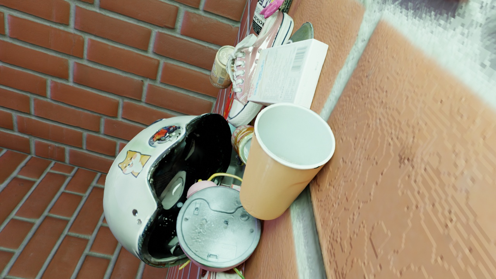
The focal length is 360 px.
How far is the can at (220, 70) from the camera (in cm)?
85.8
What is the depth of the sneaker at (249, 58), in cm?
68.4
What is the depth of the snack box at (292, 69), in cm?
50.1
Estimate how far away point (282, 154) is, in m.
0.336
